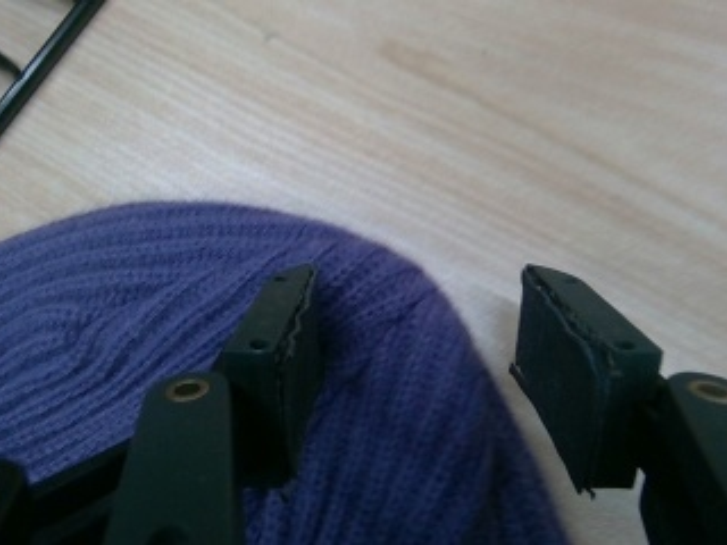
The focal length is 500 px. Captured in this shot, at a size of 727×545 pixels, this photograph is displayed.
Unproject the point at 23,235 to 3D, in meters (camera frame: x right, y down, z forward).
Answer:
(-0.094, -0.010, 0.139)

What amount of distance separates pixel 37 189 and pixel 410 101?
0.113m

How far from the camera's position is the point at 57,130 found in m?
0.153

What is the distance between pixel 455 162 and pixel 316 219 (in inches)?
1.59

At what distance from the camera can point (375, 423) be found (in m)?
0.097

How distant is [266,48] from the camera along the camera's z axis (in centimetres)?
15.0

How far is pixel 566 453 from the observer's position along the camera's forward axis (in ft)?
0.256

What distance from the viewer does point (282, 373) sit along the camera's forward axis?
0.072m

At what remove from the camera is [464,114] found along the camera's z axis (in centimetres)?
13.5

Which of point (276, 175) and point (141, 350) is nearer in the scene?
point (141, 350)

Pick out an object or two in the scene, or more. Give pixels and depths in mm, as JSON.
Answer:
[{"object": "beanie", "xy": [67, 330], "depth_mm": 113}]

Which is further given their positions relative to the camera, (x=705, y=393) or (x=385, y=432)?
(x=385, y=432)

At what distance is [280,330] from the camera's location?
7.6cm

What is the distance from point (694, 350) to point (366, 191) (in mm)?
89

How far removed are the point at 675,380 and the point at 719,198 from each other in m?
0.080

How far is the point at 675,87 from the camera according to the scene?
5.07 inches

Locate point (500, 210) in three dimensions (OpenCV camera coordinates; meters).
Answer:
(0.036, -0.016, 0.127)

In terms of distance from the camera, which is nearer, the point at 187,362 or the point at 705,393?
the point at 705,393
